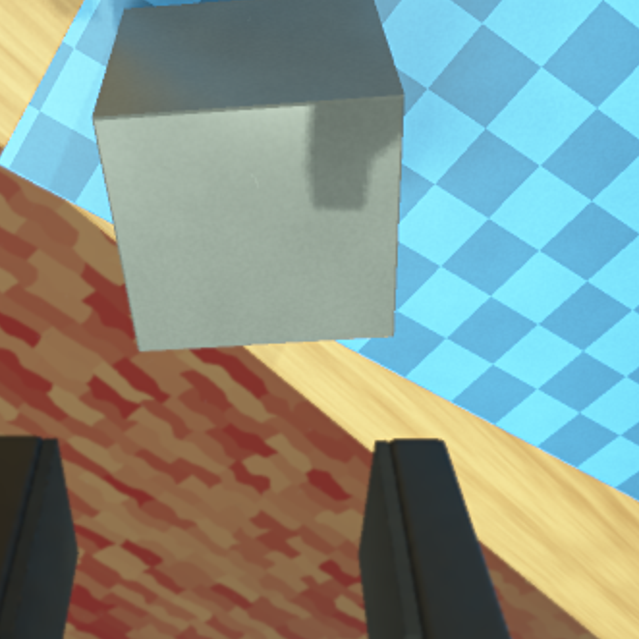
- Check which of the cube near <253, 170> and the surface at <265, 396> is farther from the camera.
[A] the cube near <253, 170>
[B] the surface at <265, 396>
- [B] the surface at <265, 396>
- dist the cube near <253, 170> to the surface at <190, 58>?
[A] 1.9 inches
[B] 1.0 inches
- [B] 1.0 inches
- Taking the surface at <392, 18> as the reference, how far behind it is the surface at <614, 443> in depth?
[A] 5.9 inches
[B] 3.2 inches
- [B] 3.2 inches
- am i right that the surface at <578, 634> is further from camera than the surface at <190, 58>
[A] Yes
[B] No
- [A] Yes
